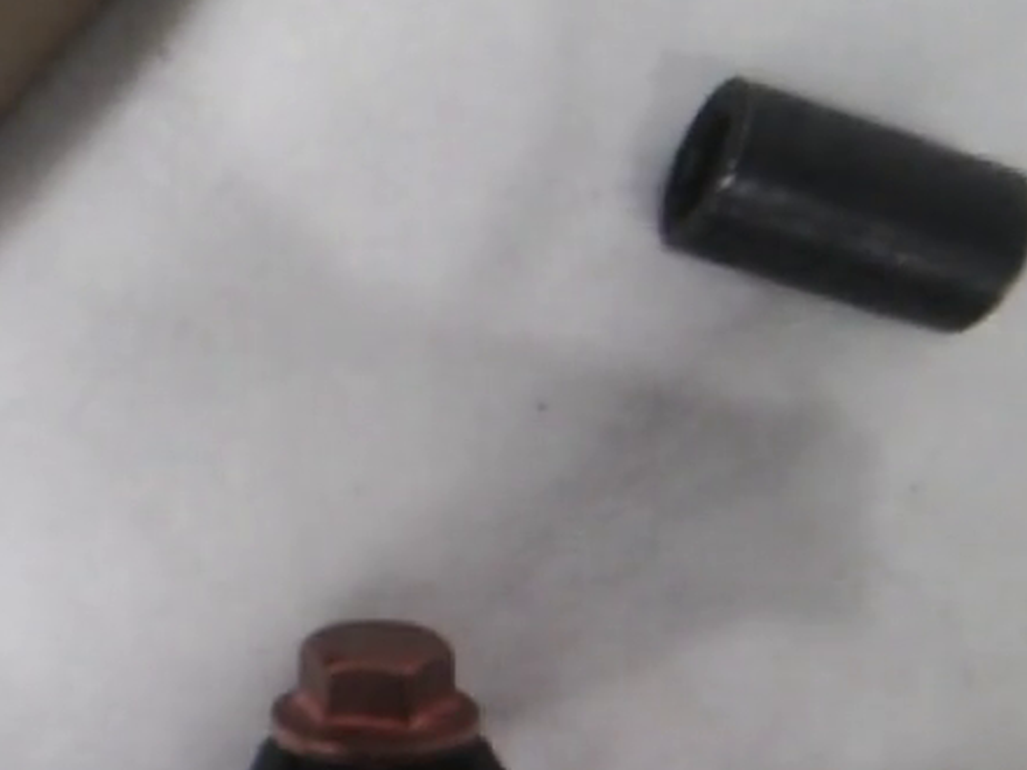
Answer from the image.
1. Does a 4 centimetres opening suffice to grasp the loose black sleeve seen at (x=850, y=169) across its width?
Yep
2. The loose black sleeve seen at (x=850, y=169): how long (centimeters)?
Around 3.9 centimetres
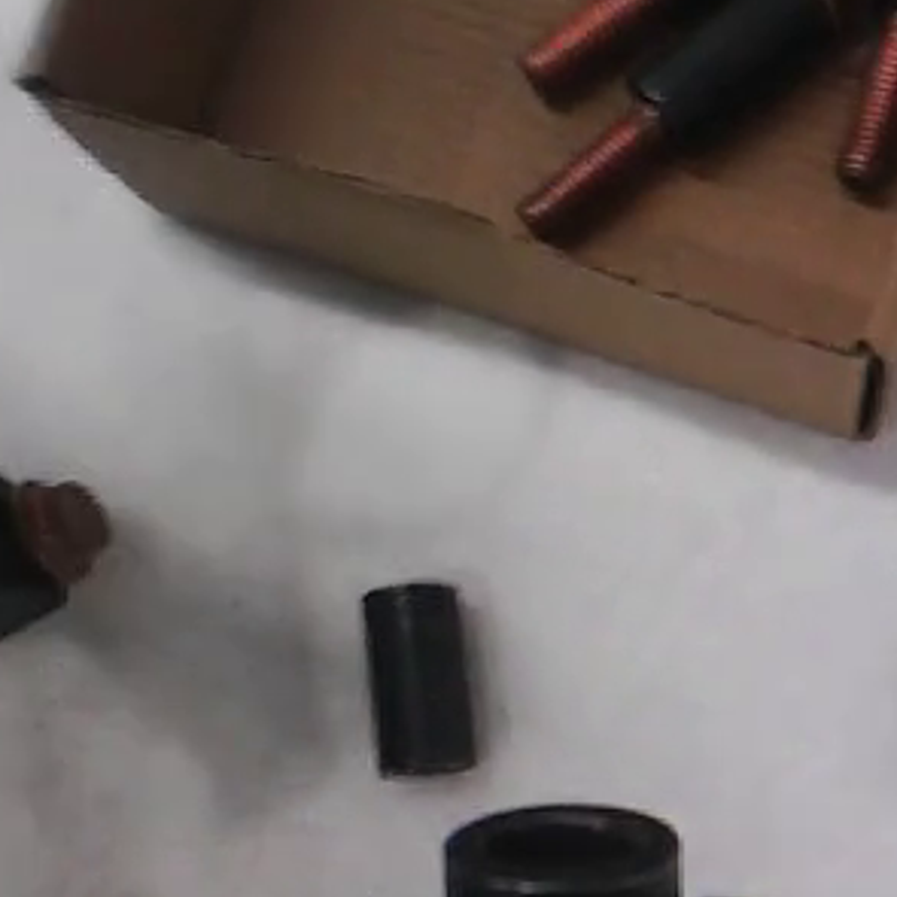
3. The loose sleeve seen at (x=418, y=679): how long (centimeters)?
Around 3.3 centimetres
